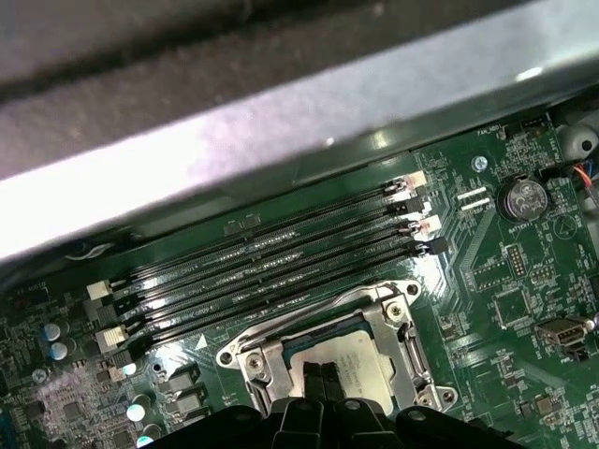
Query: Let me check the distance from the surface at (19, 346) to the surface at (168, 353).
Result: 2.7 in.
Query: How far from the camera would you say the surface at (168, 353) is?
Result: 6.8 in.
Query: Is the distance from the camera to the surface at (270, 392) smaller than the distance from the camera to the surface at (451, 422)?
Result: No.
